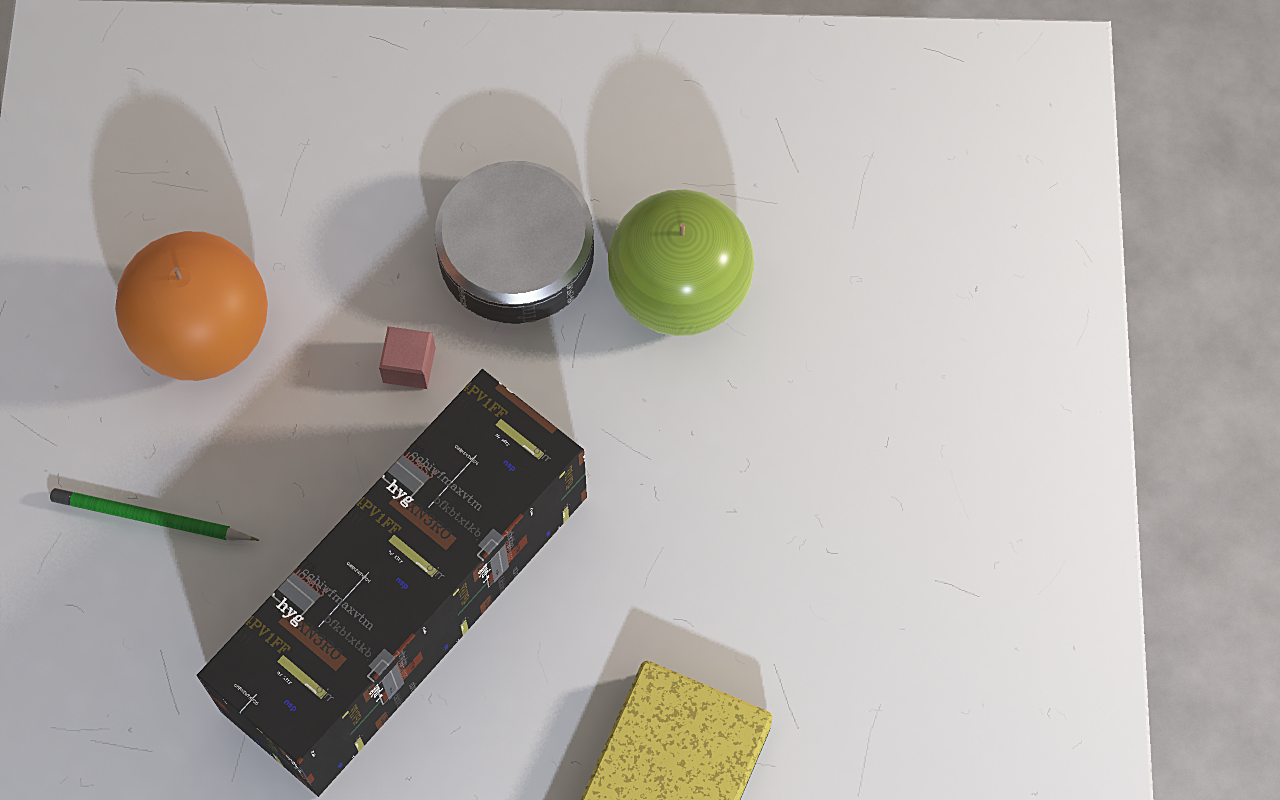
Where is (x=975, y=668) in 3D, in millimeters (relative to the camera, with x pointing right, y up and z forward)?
(172, -138, 1231)

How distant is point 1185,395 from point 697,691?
0.998 meters

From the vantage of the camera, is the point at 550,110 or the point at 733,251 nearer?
the point at 733,251

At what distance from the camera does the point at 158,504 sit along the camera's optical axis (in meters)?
1.264

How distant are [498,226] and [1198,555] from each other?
37.51 inches

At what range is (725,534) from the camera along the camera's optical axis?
1.258 m

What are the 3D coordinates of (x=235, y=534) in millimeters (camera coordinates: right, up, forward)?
(-211, -70, 1251)

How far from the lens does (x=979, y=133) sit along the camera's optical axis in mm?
1344

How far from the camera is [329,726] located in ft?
3.752

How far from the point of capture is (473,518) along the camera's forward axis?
118.2 cm

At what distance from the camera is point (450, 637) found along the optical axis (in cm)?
121.8

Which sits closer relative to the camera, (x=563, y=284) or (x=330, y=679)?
(x=330, y=679)

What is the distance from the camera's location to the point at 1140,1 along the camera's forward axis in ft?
7.303

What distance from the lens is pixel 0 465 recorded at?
1.271 metres

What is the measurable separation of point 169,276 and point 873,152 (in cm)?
39.4

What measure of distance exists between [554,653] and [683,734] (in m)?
0.085

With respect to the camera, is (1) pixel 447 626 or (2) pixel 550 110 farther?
(2) pixel 550 110
